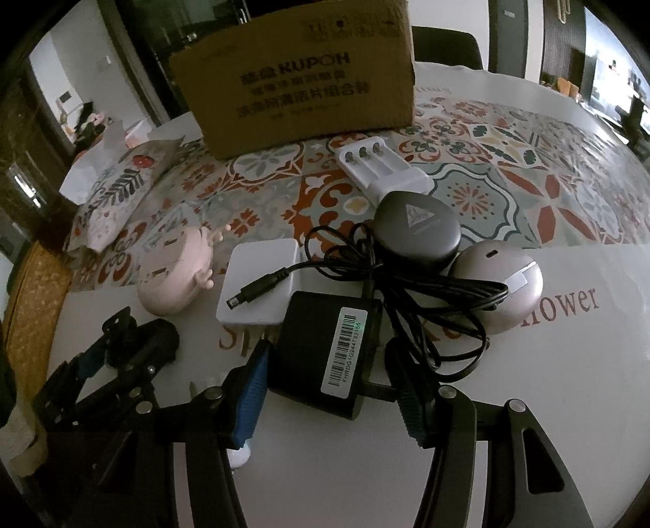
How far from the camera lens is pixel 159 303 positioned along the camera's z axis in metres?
0.13

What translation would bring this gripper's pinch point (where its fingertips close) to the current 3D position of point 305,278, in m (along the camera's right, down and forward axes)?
(-0.015, -0.037, 0.025)

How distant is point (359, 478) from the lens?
0.09m

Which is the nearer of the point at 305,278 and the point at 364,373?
the point at 364,373

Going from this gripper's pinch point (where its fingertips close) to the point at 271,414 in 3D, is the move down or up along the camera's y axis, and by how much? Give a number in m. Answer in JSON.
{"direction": "down", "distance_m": 0.036}

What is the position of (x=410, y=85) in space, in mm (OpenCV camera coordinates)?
(78, -185, 177)

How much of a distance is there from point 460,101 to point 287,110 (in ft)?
0.86

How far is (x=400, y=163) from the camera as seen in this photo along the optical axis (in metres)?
0.18

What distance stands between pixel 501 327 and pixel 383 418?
0.242 feet

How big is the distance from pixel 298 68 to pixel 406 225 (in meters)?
0.18

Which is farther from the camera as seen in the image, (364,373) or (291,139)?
(291,139)

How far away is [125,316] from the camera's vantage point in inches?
4.34

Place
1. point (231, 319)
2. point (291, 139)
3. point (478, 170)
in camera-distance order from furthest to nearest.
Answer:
1. point (291, 139)
2. point (478, 170)
3. point (231, 319)

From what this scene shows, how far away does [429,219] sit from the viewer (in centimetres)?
12.8

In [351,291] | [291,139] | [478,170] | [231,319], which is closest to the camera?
[231,319]

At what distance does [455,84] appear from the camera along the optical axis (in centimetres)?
30.9

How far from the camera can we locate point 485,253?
0.366 ft

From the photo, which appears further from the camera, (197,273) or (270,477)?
(197,273)

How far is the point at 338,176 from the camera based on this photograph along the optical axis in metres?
0.20

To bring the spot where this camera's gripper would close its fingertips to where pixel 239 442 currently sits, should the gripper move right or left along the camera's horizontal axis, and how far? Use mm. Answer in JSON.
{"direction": "left", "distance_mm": 28}

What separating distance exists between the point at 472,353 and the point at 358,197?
0.14 metres

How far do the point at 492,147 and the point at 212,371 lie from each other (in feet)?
1.05

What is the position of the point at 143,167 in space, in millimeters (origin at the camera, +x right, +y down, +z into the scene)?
(-258, -156, 252)

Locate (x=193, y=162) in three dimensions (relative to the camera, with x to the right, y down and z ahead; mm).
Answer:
(-190, -165, 287)

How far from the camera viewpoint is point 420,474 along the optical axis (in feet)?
0.29

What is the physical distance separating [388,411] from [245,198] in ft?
0.66

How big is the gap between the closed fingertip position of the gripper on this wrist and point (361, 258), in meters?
0.05
